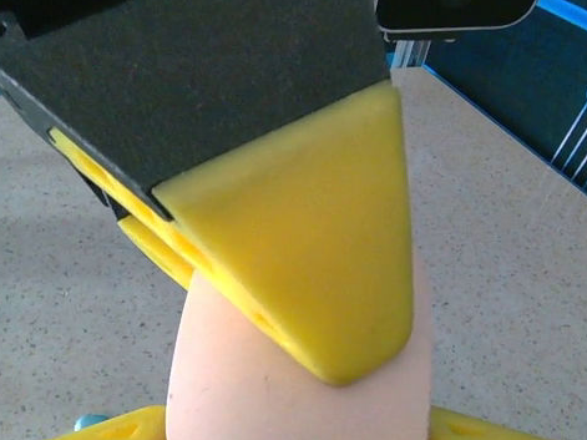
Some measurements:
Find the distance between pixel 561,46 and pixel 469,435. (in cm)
The real-world distance between pixel 561,46 and pixel 469,435 is approximately 66.1 cm.
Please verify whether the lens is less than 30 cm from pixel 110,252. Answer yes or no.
No
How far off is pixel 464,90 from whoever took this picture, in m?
From the viewpoint of this photo, pixel 464,90 is 0.770 m away.
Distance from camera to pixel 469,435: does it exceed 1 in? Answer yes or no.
Yes
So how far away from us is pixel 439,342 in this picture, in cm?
Measured from the camera, pixel 439,342 is 37.8 cm away.
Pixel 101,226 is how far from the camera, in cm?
Relative to the camera, pixel 101,226 sits at a depth of 42.7 cm.
